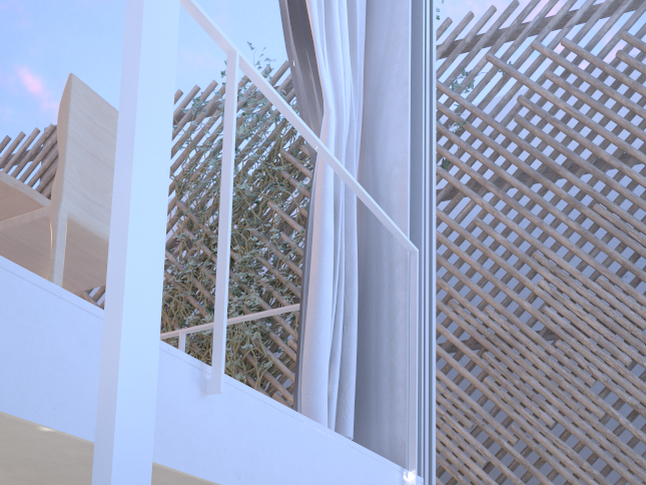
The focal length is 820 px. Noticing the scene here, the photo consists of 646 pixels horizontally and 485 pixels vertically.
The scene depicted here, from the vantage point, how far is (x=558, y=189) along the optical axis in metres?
3.88

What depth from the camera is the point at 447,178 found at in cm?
416

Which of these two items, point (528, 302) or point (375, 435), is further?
point (528, 302)

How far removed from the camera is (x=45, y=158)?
217 inches

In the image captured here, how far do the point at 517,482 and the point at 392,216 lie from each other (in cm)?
180

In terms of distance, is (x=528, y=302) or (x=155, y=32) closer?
(x=155, y=32)

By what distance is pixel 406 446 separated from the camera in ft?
5.60

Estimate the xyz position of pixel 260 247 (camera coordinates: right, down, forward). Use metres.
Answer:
(-0.32, 0.04, 4.52)

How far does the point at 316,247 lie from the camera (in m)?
1.80

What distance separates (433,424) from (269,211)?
2.83 metres

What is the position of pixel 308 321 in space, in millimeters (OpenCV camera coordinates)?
(-30, 154, 1718)

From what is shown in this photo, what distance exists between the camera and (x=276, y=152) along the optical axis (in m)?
4.71

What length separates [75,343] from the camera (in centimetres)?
99

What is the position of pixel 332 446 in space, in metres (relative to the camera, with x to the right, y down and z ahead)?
(0.01, 0.35, 1.44)

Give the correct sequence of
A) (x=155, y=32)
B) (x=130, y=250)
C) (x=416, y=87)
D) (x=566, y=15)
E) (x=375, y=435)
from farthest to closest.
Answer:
(x=566, y=15), (x=416, y=87), (x=375, y=435), (x=155, y=32), (x=130, y=250)

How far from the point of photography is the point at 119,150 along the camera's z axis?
292mm

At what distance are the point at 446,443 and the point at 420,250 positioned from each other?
176cm

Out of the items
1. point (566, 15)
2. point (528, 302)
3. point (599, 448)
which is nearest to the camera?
point (599, 448)

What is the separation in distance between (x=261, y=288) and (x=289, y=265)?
0.18 metres

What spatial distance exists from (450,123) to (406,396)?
9.13 ft

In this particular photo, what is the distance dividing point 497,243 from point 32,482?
307cm

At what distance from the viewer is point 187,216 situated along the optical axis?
15.5 feet

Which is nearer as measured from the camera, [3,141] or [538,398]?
[538,398]
